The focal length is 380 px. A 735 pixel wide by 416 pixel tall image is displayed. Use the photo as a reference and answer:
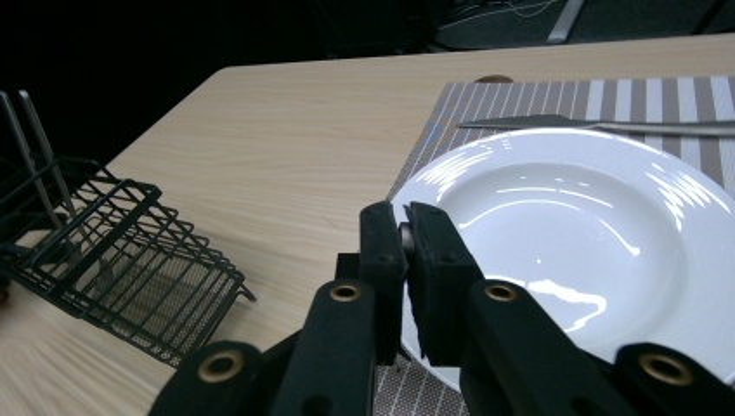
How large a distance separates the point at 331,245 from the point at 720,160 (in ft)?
0.990

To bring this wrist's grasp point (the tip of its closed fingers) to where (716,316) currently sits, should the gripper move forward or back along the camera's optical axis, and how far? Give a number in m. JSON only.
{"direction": "forward", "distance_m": 0.069}

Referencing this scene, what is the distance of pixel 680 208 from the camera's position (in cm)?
22.6

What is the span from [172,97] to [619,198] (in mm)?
1406

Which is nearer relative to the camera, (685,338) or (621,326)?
(685,338)

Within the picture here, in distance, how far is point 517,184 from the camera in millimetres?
294

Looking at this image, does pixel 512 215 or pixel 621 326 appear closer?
pixel 621 326

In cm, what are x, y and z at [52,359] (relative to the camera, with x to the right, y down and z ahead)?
(-28.8, 13.9, 34.3)

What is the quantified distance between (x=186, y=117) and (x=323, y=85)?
0.254 m

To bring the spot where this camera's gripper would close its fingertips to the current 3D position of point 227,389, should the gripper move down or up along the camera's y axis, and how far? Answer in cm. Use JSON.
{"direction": "down", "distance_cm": 1.8}

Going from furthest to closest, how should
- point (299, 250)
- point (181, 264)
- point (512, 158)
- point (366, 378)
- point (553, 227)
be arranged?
point (181, 264) > point (299, 250) > point (512, 158) > point (553, 227) > point (366, 378)

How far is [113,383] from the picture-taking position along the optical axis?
0.304 meters

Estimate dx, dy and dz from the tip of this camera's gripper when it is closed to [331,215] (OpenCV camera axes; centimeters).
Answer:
(-4.2, 0.1, 24.5)

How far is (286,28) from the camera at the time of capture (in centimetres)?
168.3

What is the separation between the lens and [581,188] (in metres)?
0.274

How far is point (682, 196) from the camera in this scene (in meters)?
0.228

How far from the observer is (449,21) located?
77.87 inches

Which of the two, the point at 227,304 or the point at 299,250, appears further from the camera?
the point at 299,250

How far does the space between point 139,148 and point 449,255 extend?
0.658 metres

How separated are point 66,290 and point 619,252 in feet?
1.068

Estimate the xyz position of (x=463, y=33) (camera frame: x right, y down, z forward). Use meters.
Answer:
(0.476, -0.855, 1.845)

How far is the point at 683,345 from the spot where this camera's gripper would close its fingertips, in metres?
0.168

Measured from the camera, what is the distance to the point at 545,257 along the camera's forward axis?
26.0 centimetres

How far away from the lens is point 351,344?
5.7 cm

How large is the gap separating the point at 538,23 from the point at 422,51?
53.0 cm

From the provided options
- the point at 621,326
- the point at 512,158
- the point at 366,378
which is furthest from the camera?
the point at 512,158

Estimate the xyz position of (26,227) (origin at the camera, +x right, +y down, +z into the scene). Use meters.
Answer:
(-0.402, 0.024, 0.442)
